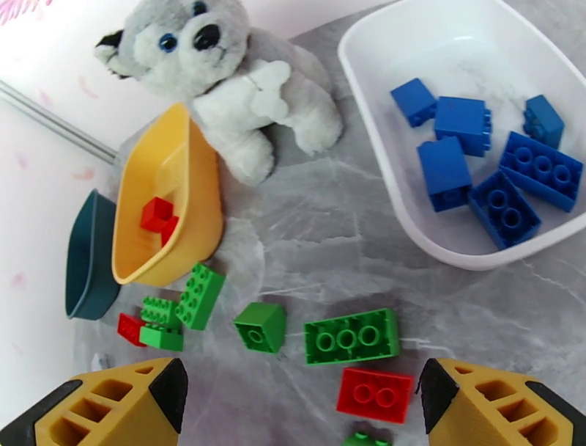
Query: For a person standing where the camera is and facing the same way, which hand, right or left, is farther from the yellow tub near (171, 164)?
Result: Right.
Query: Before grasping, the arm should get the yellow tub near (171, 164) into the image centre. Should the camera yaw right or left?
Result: Left.
